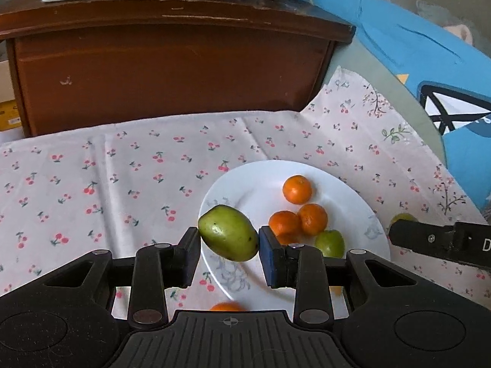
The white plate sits 31 cm from the camera.
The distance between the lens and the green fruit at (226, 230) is 14 cm.
